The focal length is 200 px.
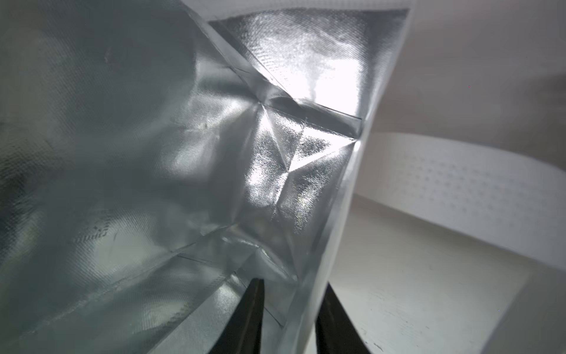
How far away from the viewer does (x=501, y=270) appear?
19.7cm

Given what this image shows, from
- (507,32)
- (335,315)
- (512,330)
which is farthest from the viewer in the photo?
(507,32)

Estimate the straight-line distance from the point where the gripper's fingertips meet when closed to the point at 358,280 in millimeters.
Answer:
218

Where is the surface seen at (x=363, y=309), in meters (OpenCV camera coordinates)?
(0.102, 0.162, 0.257)

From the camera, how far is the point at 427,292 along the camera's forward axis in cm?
22.5

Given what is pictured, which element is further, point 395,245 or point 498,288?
point 395,245

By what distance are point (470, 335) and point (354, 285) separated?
11.6 centimetres

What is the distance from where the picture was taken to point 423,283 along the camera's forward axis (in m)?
0.229

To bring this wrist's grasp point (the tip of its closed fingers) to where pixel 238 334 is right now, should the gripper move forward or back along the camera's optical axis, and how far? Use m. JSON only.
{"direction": "back", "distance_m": 0.030}

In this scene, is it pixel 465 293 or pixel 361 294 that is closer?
pixel 465 293

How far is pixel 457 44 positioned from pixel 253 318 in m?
0.399

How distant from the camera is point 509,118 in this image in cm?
22.5

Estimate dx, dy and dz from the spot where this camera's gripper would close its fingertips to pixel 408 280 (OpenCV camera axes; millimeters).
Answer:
(148, 67, 143)

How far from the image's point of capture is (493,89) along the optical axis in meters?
0.241

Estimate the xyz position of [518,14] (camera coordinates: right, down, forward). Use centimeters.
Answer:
(29.6, -19.1, 25.0)

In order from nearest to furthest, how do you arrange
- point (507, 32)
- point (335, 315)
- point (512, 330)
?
point (335, 315) < point (512, 330) < point (507, 32)

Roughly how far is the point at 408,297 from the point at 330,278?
0.098 m

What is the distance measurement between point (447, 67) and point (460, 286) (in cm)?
26.5

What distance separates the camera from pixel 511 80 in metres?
0.234

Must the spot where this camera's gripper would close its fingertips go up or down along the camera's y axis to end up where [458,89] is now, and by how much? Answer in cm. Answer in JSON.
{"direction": "up", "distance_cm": 15.8}

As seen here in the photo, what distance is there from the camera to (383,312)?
24.3cm

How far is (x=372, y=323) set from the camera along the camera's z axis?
0.246 metres

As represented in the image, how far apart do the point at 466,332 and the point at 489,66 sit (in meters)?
0.293

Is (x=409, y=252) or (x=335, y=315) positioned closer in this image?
(x=335, y=315)

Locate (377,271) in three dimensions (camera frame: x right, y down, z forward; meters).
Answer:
(0.121, 0.117, 0.259)

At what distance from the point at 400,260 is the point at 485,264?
7.8 cm

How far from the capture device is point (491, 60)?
0.252 metres
